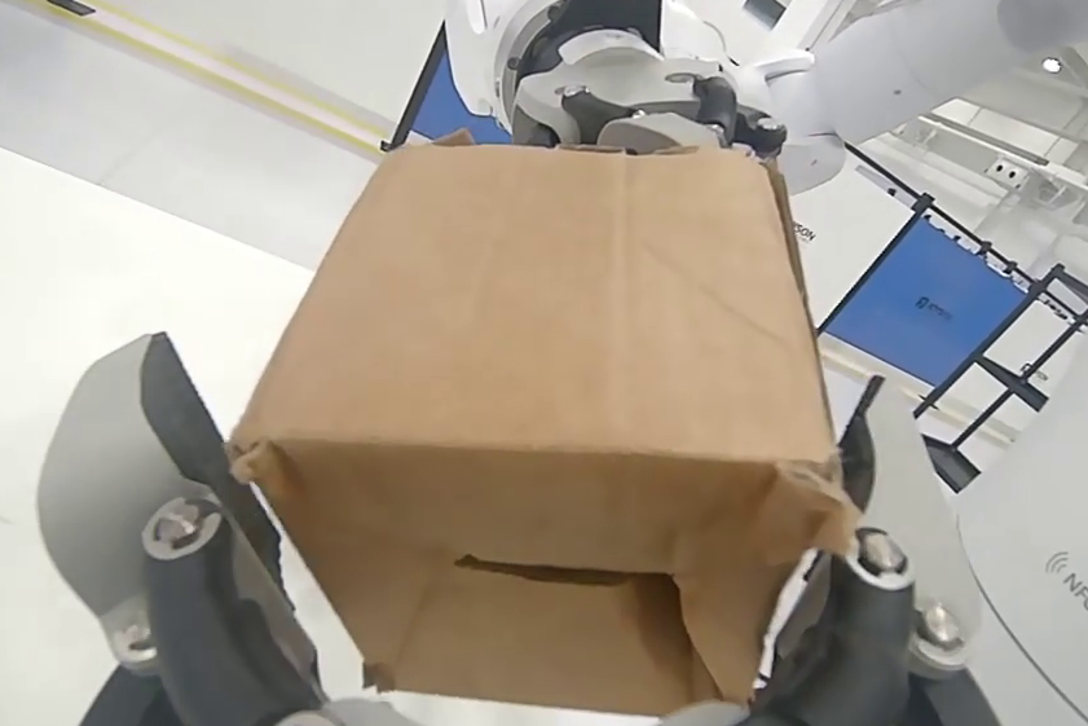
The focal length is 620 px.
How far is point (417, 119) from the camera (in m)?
2.949
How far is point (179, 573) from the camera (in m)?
0.072
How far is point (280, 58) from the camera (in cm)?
267.4
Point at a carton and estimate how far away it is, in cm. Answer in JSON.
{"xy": [538, 326], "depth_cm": 8.3}
